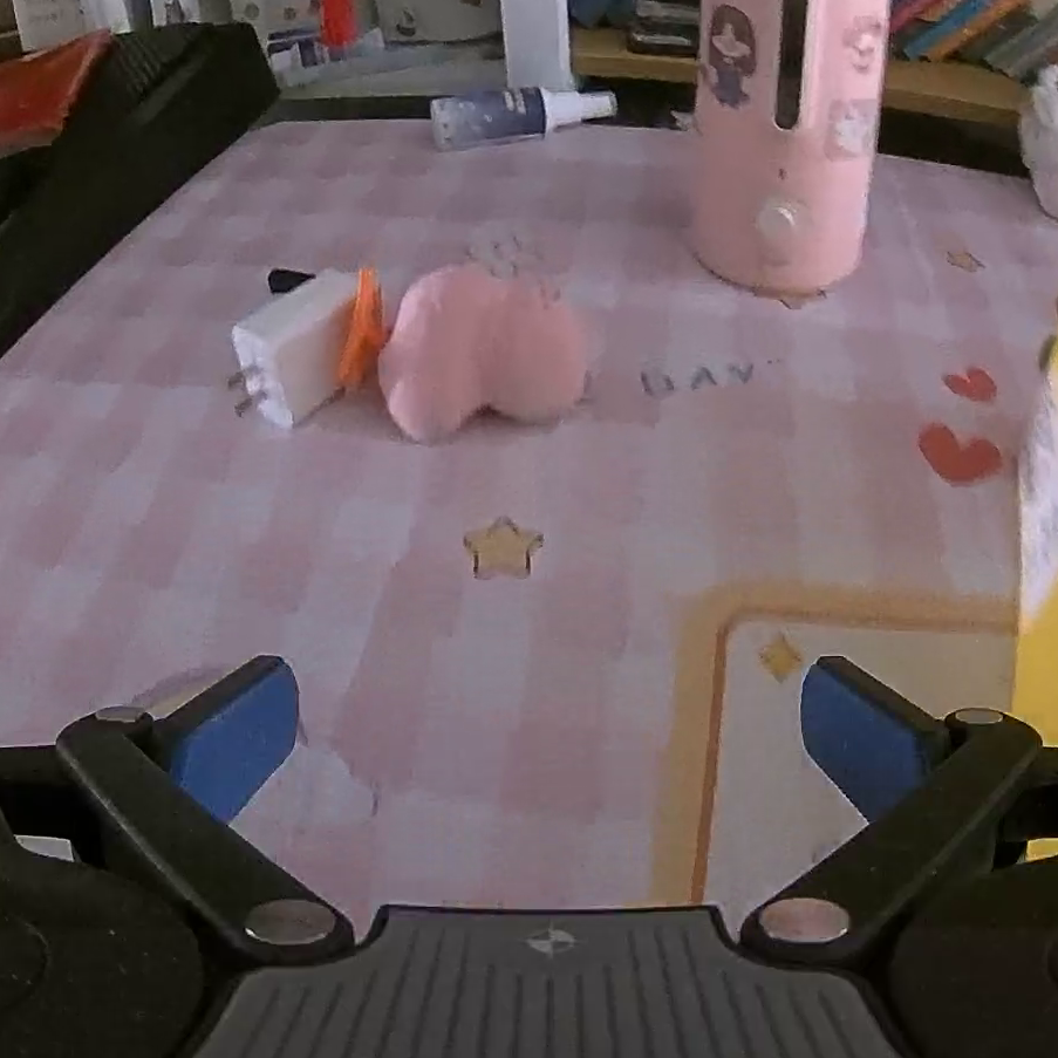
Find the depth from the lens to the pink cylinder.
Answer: The camera is 11.9 inches from the pink cylinder.
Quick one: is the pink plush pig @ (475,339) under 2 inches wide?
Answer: no
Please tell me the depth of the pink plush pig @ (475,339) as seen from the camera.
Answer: Roughly 12.5 inches from the viewpoint.
